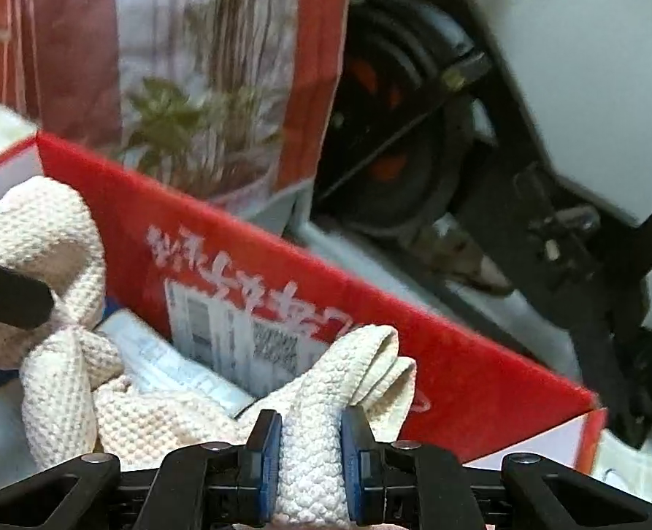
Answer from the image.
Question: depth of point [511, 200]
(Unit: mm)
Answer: About 913 millimeters

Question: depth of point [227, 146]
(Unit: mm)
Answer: About 846 millimeters

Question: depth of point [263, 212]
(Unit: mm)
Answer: About 1007 millimeters

